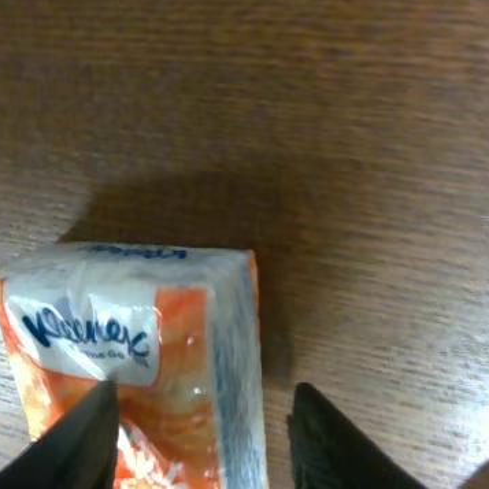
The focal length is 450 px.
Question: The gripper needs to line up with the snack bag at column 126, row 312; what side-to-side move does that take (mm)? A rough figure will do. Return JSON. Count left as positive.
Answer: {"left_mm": 13}

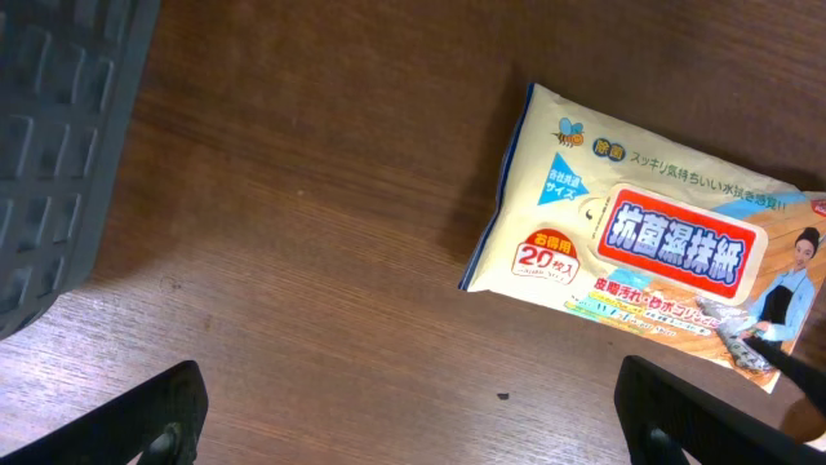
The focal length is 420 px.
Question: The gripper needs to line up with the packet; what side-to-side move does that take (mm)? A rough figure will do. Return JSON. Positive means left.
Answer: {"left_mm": -144}

